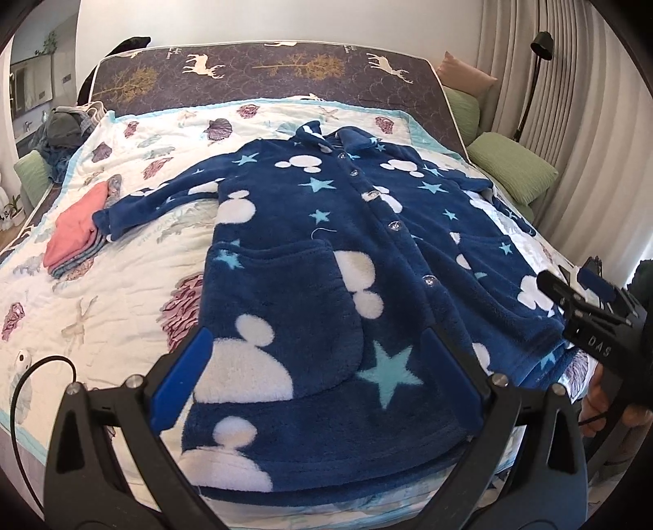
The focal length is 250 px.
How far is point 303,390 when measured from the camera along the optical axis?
142 millimetres

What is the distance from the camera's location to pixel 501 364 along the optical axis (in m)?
0.17

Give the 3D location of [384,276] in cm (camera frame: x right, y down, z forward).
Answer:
(6.3, 1.6, 22.9)

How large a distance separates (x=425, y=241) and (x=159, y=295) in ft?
1.02

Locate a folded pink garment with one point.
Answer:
(76,228)

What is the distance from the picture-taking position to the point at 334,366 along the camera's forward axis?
0.16 metres

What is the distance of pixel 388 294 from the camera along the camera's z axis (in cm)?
21.7

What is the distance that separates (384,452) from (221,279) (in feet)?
0.58

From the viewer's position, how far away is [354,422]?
13.1 centimetres

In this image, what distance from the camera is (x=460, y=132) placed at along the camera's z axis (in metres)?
1.13

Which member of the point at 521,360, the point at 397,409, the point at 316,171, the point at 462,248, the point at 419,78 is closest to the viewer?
the point at 397,409

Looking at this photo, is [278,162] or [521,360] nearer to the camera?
[521,360]

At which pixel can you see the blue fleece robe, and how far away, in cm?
(327,253), 24.7 cm

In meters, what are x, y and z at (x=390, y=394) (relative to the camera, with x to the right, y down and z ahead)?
(0.050, 0.093, 0.148)

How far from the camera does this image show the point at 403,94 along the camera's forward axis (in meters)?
0.99

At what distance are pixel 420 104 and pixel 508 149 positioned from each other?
0.52m

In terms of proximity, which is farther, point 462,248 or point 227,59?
point 227,59

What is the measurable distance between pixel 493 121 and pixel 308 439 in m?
1.81

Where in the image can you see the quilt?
(135,285)

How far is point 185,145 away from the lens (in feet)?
2.20
